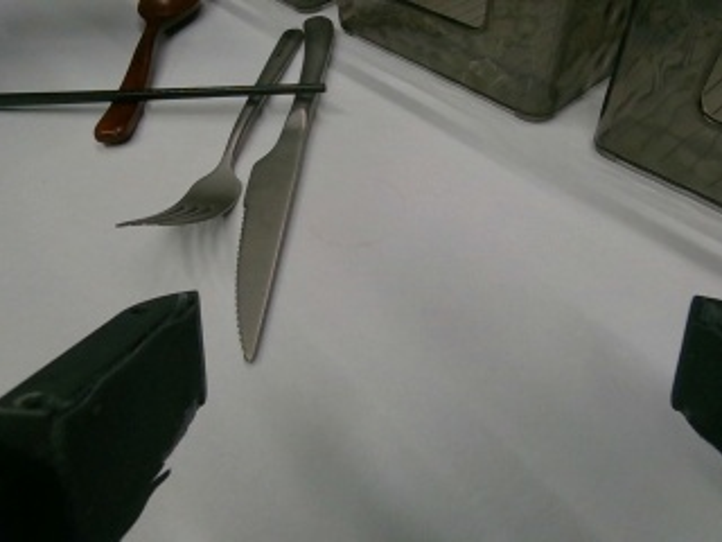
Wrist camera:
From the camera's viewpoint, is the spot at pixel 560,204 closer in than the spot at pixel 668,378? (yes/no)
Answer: No
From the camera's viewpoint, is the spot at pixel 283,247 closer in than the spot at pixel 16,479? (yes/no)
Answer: No
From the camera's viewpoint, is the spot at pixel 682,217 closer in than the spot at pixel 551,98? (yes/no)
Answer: Yes
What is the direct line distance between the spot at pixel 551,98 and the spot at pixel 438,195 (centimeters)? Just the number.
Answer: 7.2
